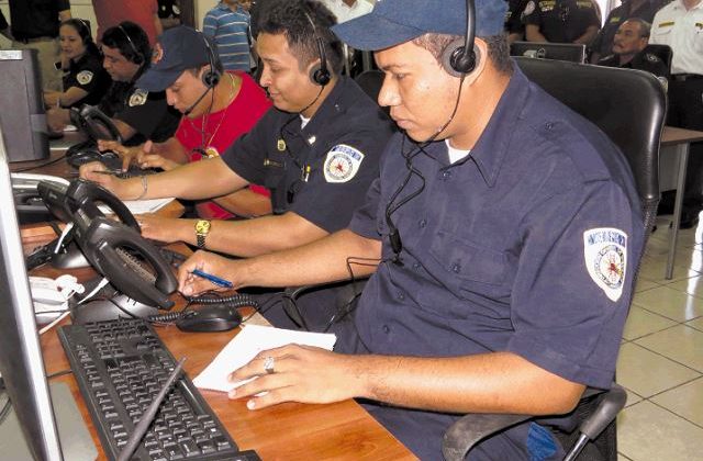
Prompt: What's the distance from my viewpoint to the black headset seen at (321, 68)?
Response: 265 cm

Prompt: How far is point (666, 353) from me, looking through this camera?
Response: 356 cm

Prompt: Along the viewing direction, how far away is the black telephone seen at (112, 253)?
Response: 200 cm

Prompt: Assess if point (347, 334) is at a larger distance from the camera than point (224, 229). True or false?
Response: false

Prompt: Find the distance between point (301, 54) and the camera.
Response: 266 cm

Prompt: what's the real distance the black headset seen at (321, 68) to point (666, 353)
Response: 159 cm

